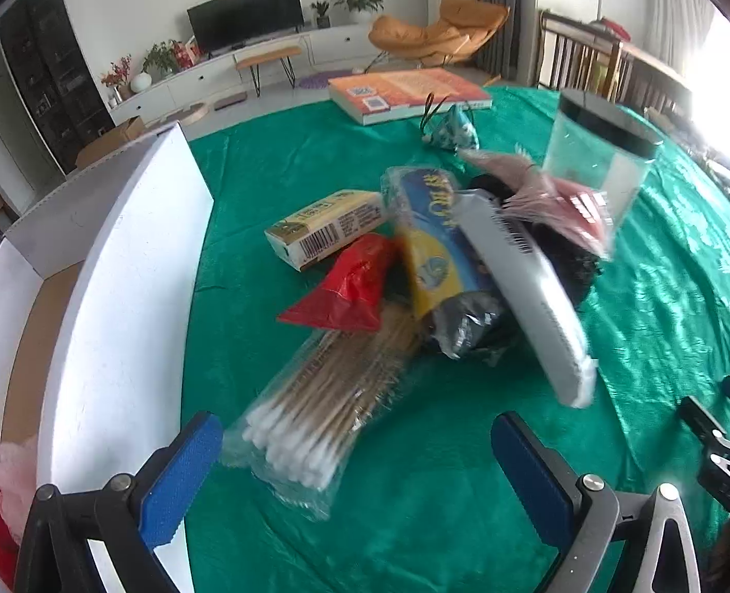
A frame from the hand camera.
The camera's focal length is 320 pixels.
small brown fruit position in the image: not found
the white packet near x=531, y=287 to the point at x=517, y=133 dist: 326 millimetres
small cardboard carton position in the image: x=325, y=224
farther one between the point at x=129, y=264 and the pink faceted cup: not in this picture
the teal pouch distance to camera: 294 millimetres
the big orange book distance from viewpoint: 378 millimetres
